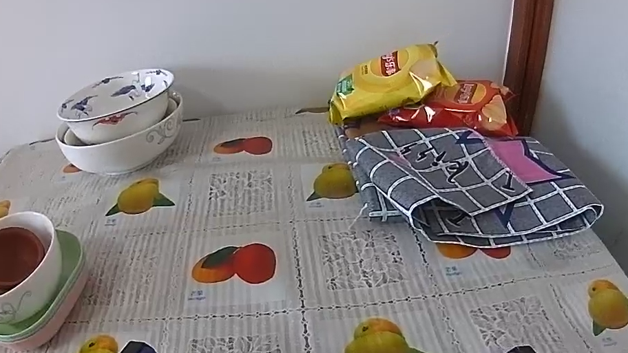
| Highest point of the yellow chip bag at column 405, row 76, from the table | 11.9 cm. |
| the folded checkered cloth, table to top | 6.5 cm. |
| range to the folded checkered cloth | 46.9 cm. |
